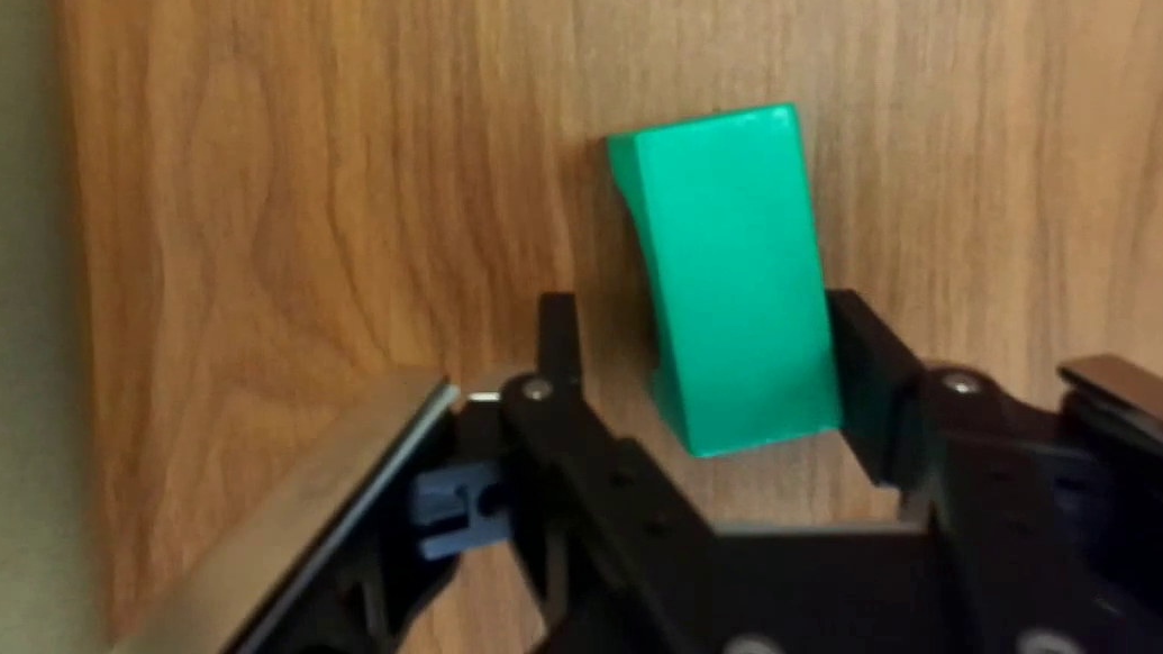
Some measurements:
Could you tell me the width of the green block located at x=736, y=282? (Unit: centimetres)

3.3

How long is the green block located at x=736, y=282 from one end to the other? (Unit: centimetres)

6.4

Say the depth of the green block located at x=736, y=282. (Unit: centimetres)

15.7

